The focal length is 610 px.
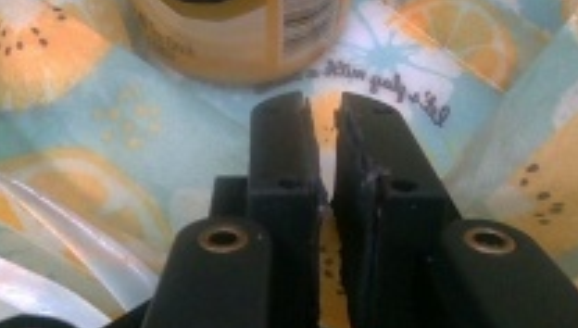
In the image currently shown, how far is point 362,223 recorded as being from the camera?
8.3 centimetres

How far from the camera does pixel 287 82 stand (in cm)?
15.7

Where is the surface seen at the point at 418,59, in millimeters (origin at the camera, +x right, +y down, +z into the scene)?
(34, -28, 162)

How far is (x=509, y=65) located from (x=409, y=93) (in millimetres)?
27

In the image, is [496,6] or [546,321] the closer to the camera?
[546,321]

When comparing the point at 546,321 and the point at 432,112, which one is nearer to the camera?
the point at 546,321

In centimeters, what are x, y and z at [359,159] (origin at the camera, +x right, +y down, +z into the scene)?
(1.0, -0.1, 8.7)

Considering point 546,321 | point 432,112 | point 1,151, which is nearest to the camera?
point 546,321

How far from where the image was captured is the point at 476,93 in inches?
6.23

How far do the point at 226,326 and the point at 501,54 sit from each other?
0.13 metres

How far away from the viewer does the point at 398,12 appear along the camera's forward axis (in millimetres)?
168

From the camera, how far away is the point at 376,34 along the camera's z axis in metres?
0.17

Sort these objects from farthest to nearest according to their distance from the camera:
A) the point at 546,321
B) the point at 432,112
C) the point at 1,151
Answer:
the point at 432,112
the point at 1,151
the point at 546,321

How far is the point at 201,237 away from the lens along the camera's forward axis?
71 millimetres

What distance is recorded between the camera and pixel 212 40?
0.14 m

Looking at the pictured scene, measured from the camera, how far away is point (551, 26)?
0.17 metres

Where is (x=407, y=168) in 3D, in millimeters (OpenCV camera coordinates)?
(16, 0, 81)

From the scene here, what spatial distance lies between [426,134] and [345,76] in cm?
2.6

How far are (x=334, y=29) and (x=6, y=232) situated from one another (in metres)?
0.10

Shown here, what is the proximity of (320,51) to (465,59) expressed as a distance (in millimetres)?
39

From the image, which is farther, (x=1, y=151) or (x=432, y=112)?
(x=432, y=112)

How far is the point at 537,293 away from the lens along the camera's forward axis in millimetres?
63

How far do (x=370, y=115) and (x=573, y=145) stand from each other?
0.03m
